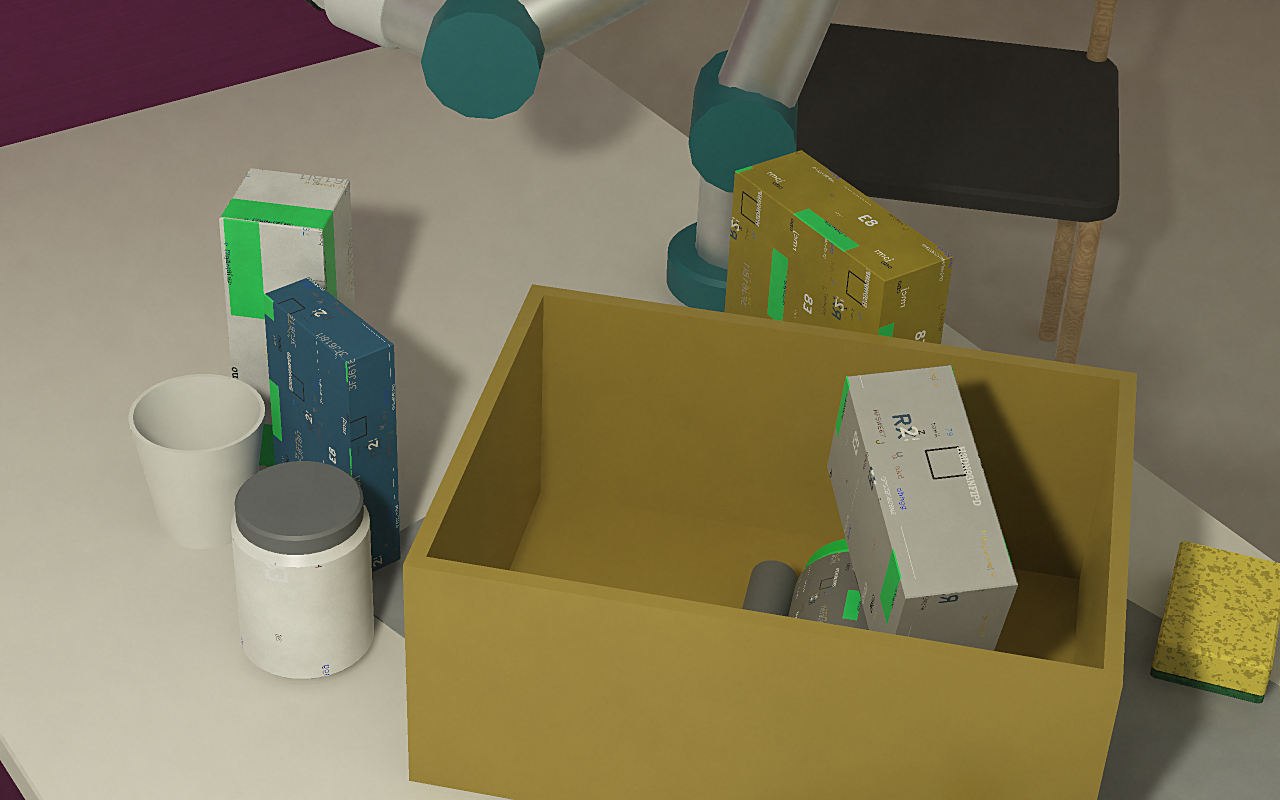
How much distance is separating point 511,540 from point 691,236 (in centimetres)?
40.3

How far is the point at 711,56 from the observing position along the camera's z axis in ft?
13.125

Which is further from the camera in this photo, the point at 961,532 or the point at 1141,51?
the point at 1141,51

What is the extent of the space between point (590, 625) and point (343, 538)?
0.654 feet

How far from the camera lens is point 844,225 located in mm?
1517

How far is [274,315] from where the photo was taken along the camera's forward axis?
1.454m

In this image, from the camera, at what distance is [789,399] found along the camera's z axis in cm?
149.1

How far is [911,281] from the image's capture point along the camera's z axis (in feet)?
4.850

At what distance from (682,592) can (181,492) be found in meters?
0.340

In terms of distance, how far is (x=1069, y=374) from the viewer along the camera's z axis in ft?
4.708

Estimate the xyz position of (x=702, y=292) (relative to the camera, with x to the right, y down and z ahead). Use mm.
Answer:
(49, -85, 1766)

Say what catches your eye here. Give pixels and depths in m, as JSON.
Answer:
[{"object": "box", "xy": [335, 399], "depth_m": 1.428}]

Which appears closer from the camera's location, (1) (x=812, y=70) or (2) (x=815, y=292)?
(2) (x=815, y=292)

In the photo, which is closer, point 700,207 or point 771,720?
point 771,720

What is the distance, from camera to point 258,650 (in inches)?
55.63

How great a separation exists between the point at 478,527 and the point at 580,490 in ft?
0.631

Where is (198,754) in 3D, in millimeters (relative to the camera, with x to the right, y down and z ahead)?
(-270, 217, 1366)

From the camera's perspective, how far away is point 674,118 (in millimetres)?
3809
